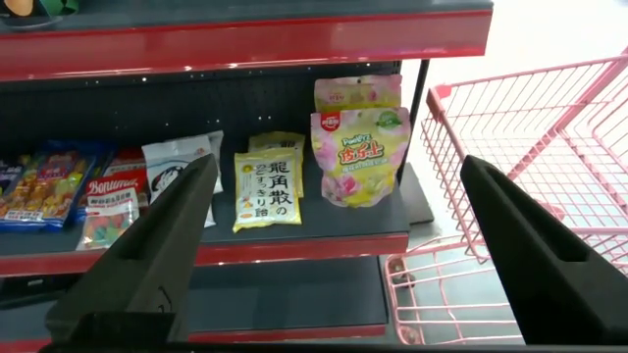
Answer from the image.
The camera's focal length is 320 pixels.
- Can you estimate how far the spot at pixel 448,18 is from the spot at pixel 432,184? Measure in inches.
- approximately 40.9 inches
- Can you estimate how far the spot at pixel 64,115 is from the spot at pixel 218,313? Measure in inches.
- approximately 24.4 inches
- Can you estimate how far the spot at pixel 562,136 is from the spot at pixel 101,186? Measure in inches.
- approximately 37.8 inches
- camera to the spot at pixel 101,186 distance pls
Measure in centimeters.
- approximately 65.9 centimeters
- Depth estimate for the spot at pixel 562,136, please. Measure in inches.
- approximately 26.9 inches
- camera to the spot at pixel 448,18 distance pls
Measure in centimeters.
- approximately 29.0 centimeters
